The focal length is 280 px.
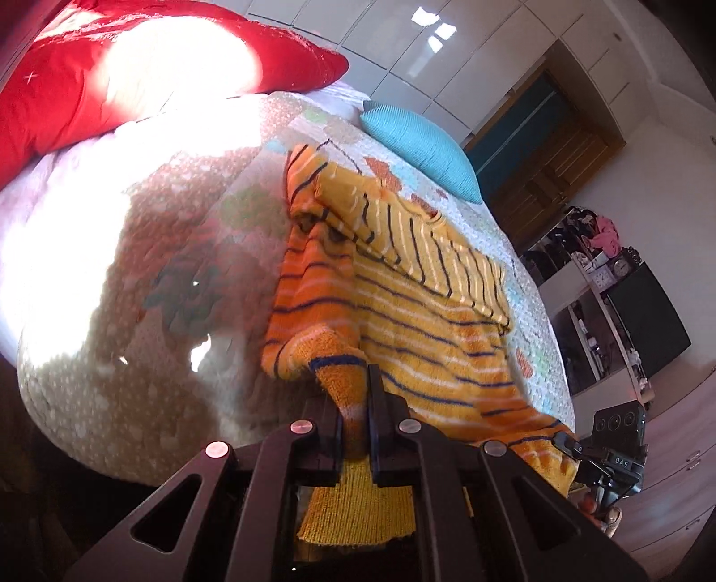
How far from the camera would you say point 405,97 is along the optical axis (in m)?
1.708

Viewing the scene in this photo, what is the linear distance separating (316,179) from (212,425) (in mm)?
287

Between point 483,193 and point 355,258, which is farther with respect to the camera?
point 483,193

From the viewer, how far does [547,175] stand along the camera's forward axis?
7.484 ft

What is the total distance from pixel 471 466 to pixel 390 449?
0.085ft

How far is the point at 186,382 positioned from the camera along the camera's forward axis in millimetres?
145

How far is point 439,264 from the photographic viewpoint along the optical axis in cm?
37.3

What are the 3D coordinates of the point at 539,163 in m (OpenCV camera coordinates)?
(2.174, -1.606, 2.420)

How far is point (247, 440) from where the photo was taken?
5.87 inches

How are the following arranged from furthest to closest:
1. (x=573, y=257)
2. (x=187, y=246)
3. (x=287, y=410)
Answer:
(x=573, y=257) → (x=187, y=246) → (x=287, y=410)

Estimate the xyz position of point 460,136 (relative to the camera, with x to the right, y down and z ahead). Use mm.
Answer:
(891, -1387, 1918)

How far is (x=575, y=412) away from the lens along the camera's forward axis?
4.013 feet

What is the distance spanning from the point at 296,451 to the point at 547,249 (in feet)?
8.842

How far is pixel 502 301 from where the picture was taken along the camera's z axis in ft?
1.388

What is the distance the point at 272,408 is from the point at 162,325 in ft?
0.308

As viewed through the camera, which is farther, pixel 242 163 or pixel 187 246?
pixel 242 163

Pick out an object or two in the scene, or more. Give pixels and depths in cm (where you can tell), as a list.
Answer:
- dark wooden door (550, 157): 228.0 cm
- patchwork quilt (147, 278): 15.9 cm
- clock (621, 267)
- red pillow (57, 89)
- turquoise cushion (420, 151): 65.2 cm
- striped sweater (429, 313): 31.9 cm

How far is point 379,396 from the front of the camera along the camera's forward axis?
9.8 centimetres
